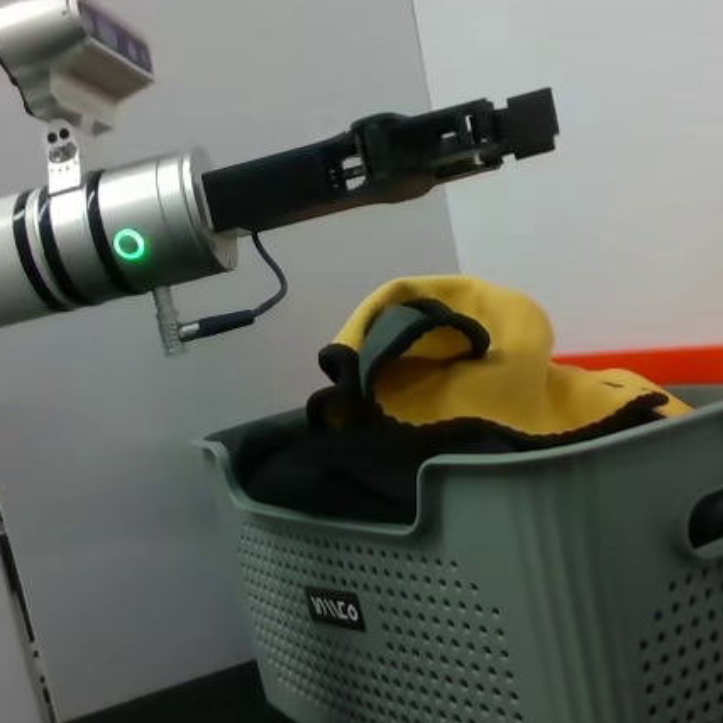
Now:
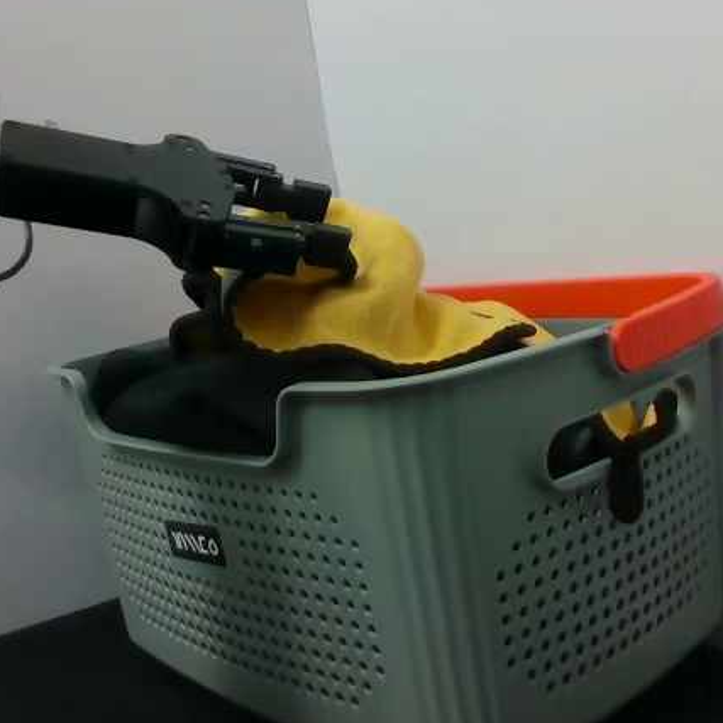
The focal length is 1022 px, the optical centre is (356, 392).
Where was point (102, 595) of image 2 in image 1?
[239, 655]
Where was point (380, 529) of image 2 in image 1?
[521, 597]
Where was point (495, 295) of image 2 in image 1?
[622, 363]
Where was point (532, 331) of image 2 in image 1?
[664, 399]
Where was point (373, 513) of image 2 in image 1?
[514, 582]
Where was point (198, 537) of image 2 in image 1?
[338, 603]
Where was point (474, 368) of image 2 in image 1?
[614, 440]
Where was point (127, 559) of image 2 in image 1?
[266, 623]
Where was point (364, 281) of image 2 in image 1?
[497, 355]
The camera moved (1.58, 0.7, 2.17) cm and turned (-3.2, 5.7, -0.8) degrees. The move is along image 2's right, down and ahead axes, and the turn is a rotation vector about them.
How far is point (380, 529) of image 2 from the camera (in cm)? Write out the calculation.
In image 1: (521, 597)
Lens distortion: small
Without the rotation = (521, 597) rotated by (3.2, -5.7, 0.8) degrees = (414, 538)
Parallax in x = 414 - 380 = 34 px
Pixels from centre = 414 - 356 = 58 px
Depth = (focal length * move right - pixels from centre * move ahead) / parallax = (1022 * 1.58 - 58 * 2.17) / 34 = (1614.76 - 125.86) / 34 = 1488.9 / 34 = 43.8 cm
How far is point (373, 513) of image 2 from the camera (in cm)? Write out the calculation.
In image 1: (514, 582)
Lens distortion: small
Without the rotation = (514, 582) rotated by (3.2, -5.7, 0.8) degrees = (408, 523)
Parallax in x = 408 - 373 = 35 px
Pixels from centre = 408 - 356 = 52 px
Depth = (focal length * move right - pixels from centre * move ahead) / parallax = (1022 * 1.58 - 52 * 2.17) / 35 = (1614.76 - 112.84) / 35 = 1501.92 / 35 = 42.9 cm
